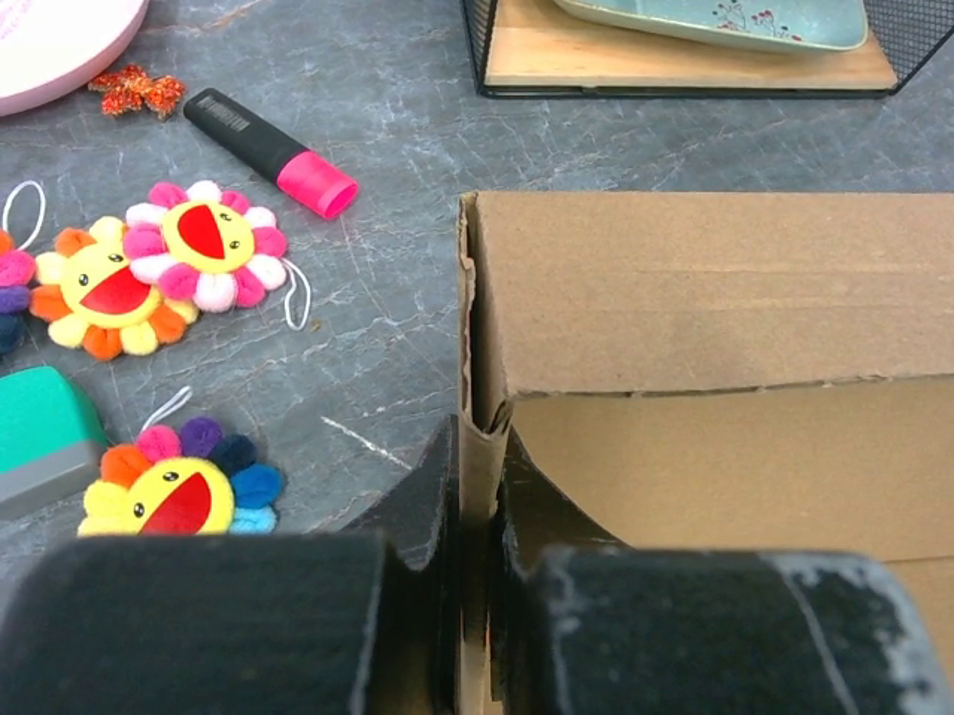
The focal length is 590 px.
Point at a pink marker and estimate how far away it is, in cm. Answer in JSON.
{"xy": [286, 163], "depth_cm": 29.7}
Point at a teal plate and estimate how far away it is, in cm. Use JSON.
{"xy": [769, 26], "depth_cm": 38.1}
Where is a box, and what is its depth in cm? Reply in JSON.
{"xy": [720, 365], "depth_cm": 9.4}
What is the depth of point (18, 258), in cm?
24.7
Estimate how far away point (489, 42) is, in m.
0.321
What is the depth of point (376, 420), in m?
0.267
